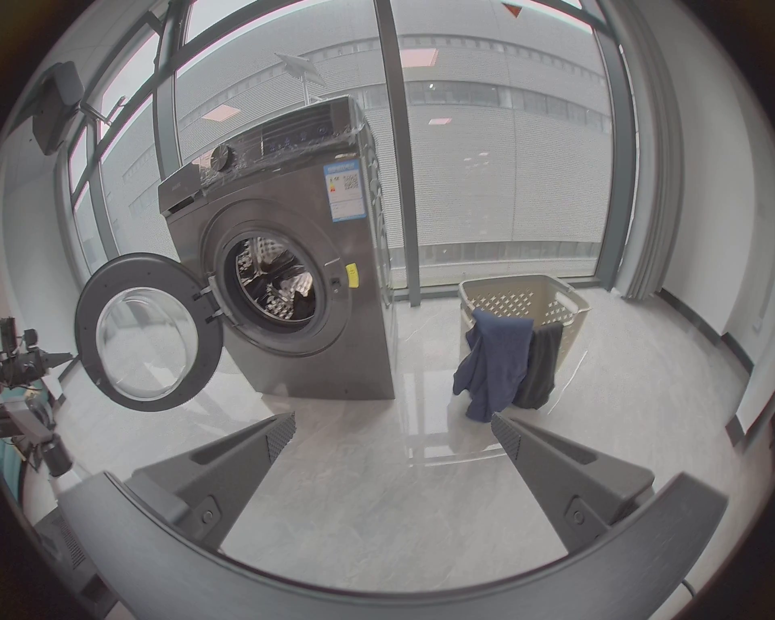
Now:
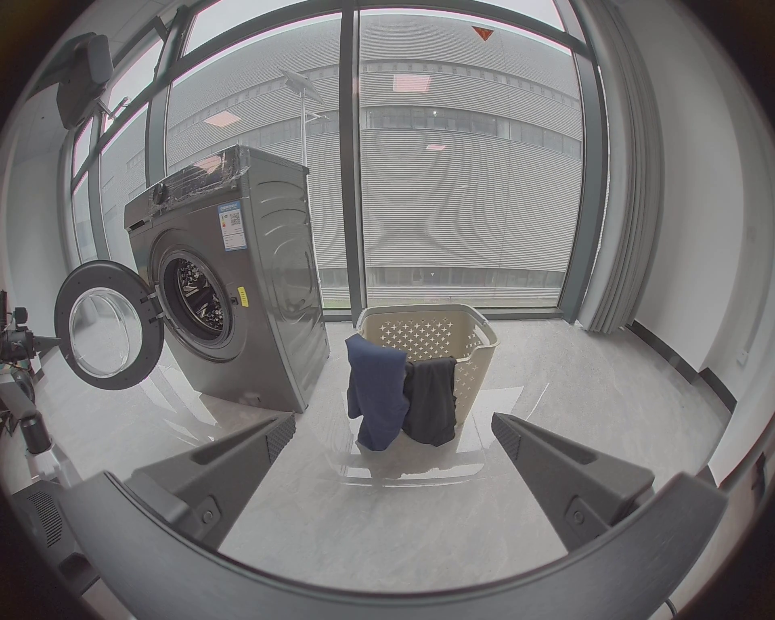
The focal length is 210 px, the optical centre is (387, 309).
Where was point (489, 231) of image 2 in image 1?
[535, 204]
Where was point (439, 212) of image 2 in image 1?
[489, 186]
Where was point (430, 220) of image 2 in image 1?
[481, 194]
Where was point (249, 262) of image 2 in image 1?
[366, 234]
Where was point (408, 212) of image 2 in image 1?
[460, 186]
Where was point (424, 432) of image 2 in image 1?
[530, 398]
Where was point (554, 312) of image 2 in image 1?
[591, 280]
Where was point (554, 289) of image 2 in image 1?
[587, 259]
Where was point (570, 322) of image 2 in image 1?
[608, 290]
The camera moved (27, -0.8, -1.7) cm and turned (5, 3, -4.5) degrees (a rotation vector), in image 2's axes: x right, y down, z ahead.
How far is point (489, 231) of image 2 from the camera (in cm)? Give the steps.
Match in image 1: (535, 204)
Lens distortion: too large to triangulate
Depth ≈ 112.7 cm
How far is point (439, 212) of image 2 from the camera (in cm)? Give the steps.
Match in image 1: (489, 186)
Lens distortion: too large to triangulate
Depth ≈ 108.8 cm
